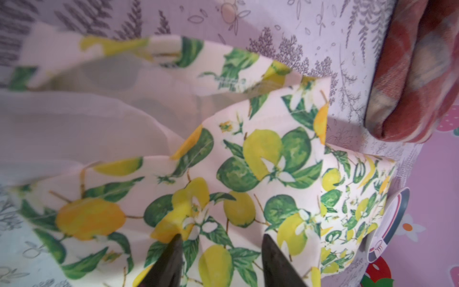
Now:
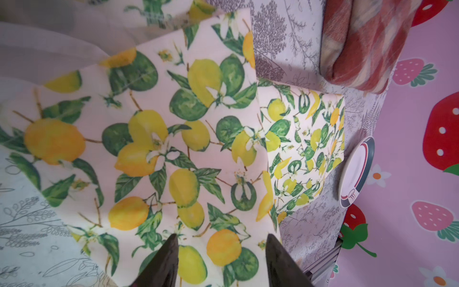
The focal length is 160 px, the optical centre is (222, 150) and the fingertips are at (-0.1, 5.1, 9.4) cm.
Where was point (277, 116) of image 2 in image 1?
[330, 186]
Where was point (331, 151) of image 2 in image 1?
[371, 217]
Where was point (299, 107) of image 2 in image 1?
[354, 176]
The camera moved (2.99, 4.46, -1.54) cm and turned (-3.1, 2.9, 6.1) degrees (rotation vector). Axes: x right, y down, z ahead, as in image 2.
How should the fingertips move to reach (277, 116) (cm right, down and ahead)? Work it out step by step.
In image 1: (330, 186)
Lens distortion: small
Corrected for the turn = (330, 186) rotated by (3.1, -2.9, -6.1) degrees = (320, 165)
Disparity in y = 165 − 116 = 49 px
Pixels from centre = 165 − 150 = 15 px
Depth = (focal length × move down − pixels from centre × move ahead) ÷ disparity = (160 × 4.46 − 15 × (-1.54)) ÷ 49 = (713.6 − (-23.1)) ÷ 49 = 736.7 ÷ 49 = 15.0 cm
Right of the camera ≈ 5.2 cm
Down from the camera ≈ -3.0 cm
Offset = (right, down, depth) − fingertips = (5.2, -3.0, 15.0) − (-0.1, 5.1, 9.4) = (5.3, -8.1, 5.6) cm
Would the fingertips close on that exact spot? no
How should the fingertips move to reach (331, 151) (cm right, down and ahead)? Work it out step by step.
In image 1: (371, 217)
Lens distortion: small, but non-square pixels can throw off triangulation
Depth by eye ≈ 22.7 cm
Right of the camera = (x − centre x) × depth ÷ focal length = (331 − 222) × 22.7 ÷ 160 = 15.5 cm
Down from the camera = (y − centre y) × depth ÷ focal length = (151 − 150) × 22.7 ÷ 160 = 0.1 cm
Offset = (right, down, depth) − fingertips = (15.5, 0.1, 22.7) − (-0.1, 5.1, 9.4) = (15.6, -5.0, 13.3) cm
Would the fingertips close on that exact spot? no
